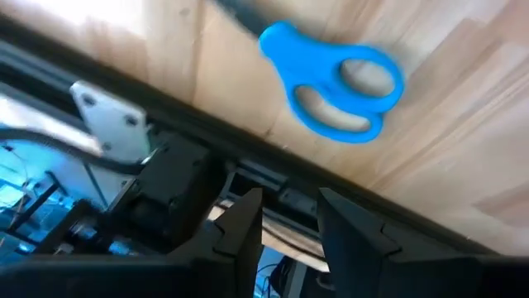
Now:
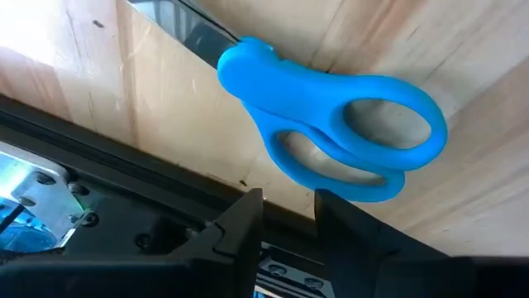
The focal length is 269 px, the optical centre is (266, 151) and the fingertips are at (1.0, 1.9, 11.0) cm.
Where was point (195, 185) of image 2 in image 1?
[234, 133]
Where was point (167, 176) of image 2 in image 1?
[214, 125]
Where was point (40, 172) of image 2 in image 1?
[129, 117]
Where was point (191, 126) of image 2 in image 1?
[235, 86]
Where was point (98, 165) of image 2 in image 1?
[166, 115]
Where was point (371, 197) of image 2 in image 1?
[362, 138]
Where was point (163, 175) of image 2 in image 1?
[211, 125]
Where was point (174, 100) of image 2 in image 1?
[226, 66]
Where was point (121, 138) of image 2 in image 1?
[182, 96]
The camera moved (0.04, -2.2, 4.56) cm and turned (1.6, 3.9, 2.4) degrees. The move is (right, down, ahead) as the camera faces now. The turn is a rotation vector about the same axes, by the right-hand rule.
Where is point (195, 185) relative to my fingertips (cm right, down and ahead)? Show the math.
Same point in image 1: (234, 133)
Lens distortion: small
Corrected for the turn = (234, 133) rotated by (-1.6, -3.9, -2.4) degrees = (215, 142)
Parallax in y = 142 - 185 = -43 px
Pixels from centre = 142 - 151 = -9 px
Depth = (focal length · move down - pixels from centre · move ahead) / parallax = (269 · (-2.2) - (-9) · 4.56) / (-43) = (-591.8 - (-41.04)) / (-43) = -550.76 / (-43) = 12.8 cm
Right of the camera = (x - centre x) · depth / focal length = (195 - 266) · 12.8 / 269 = -3.4 cm
Down from the camera = (y - centre y) · depth / focal length = (185 - 151) · 12.8 / 269 = 1.6 cm
From the fingertips = (right, down, depth) - fingertips = (-3.4, 1.6, 12.8) - (1.0, 1.9, 11.0) = (-4.4, -0.3, 1.8) cm
Between the fingers? no
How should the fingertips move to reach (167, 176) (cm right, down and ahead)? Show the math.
Same point in image 1: (214, 125)
Lens distortion: small
Corrected for the turn = (214, 125) rotated by (-1.6, -3.9, -2.4) degrees = (194, 135)
Parallax in y = 135 - 176 = -41 px
Pixels from centre = 135 - 151 = -16 px
Depth = (focal length · move down - pixels from centre · move ahead) / parallax = (269 · (-2.2) - (-16) · 4.56) / (-41) = (-591.8 - (-72.96)) / (-41) = -518.84 / (-41) = 12.7 cm
Right of the camera = (x - centre x) · depth / focal length = (167 - 266) · 12.7 / 269 = -4.7 cm
Down from the camera = (y - centre y) · depth / focal length = (176 - 151) · 12.7 / 269 = 1.2 cm
From the fingertips = (right, down, depth) - fingertips = (-4.7, 1.2, 12.7) - (1.0, 1.9, 11.0) = (-5.7, -0.7, 1.7) cm
Between the fingers? no
